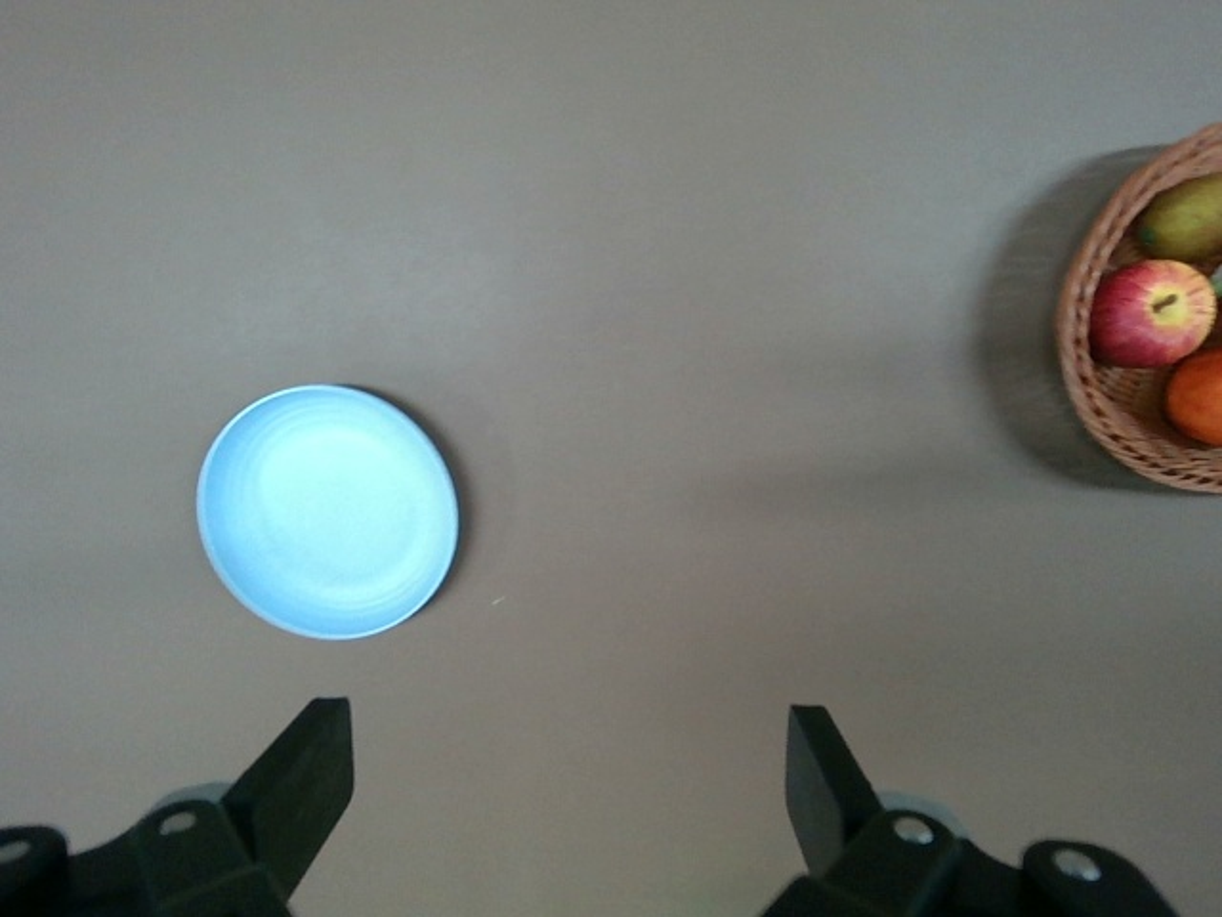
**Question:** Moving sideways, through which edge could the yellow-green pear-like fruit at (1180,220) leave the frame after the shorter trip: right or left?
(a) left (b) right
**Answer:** b

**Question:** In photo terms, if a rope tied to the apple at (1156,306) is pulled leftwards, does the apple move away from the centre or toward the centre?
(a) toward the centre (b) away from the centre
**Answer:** a

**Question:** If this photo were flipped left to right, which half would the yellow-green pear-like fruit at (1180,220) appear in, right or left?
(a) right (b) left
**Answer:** b

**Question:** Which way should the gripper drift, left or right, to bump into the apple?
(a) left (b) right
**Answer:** b

